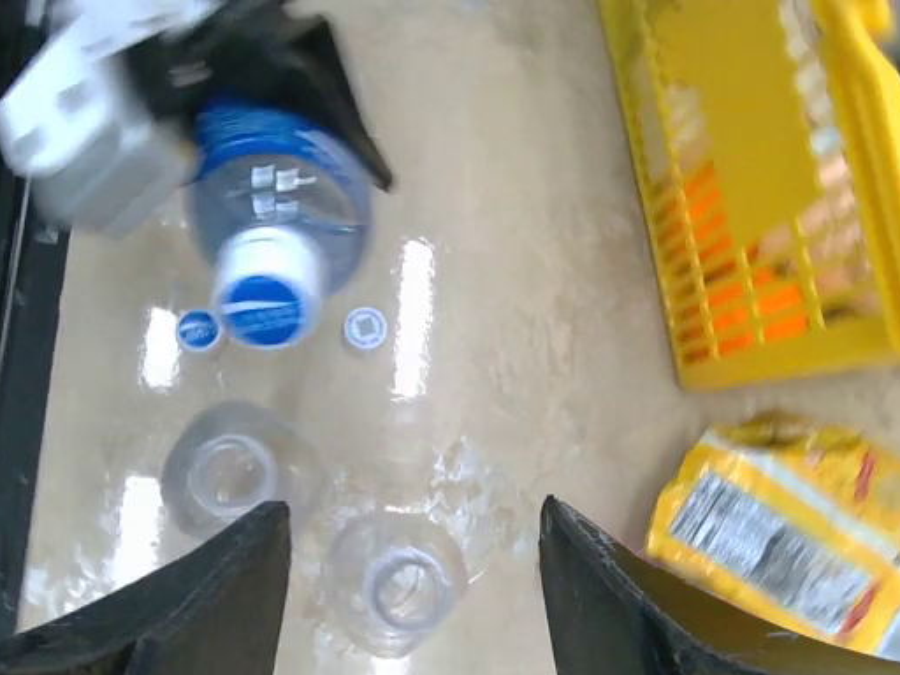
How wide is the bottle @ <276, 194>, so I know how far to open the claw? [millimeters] It's about 58 millimeters across.
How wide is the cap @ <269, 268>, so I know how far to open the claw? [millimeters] It's about 32 millimeters across.
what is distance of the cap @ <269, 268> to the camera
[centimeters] It's roughly 19.7 centimeters from the lens.
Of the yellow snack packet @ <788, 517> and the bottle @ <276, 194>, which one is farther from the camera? The yellow snack packet is the farther one.
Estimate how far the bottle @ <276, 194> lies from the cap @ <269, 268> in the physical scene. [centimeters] I get 3.3 centimeters.
